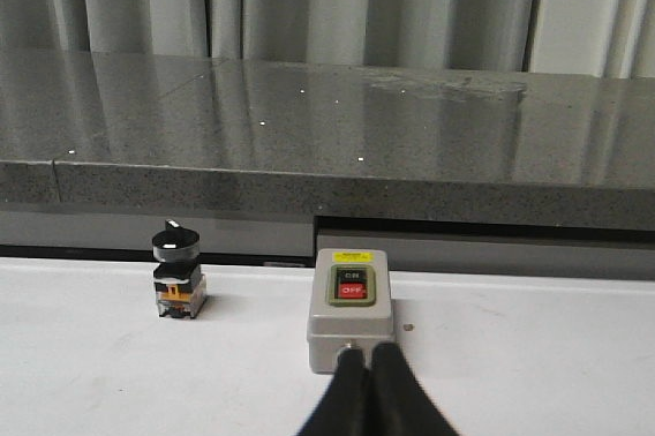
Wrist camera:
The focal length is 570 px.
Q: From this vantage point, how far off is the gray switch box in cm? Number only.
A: 39.1
